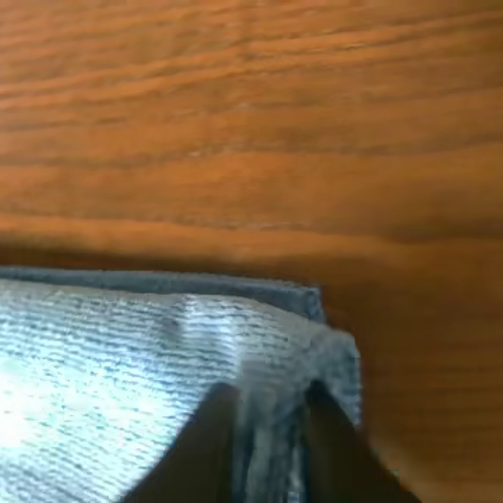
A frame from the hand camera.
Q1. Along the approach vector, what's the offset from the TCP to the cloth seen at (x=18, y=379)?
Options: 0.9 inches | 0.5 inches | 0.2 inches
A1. 0.9 inches

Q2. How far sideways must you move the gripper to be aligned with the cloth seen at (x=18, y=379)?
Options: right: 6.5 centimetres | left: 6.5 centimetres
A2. left: 6.5 centimetres

